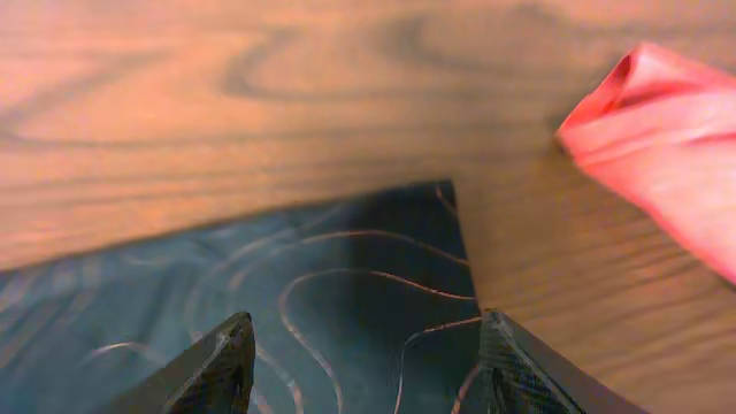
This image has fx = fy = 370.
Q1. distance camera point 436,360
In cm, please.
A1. 16 centimetres.

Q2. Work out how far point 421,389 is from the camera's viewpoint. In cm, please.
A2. 16 centimetres.

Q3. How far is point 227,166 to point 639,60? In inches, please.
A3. 8 inches.

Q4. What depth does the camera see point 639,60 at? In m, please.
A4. 0.17 metres.

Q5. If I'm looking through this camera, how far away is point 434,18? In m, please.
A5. 0.22 metres.

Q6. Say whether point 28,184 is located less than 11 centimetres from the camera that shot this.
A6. No.

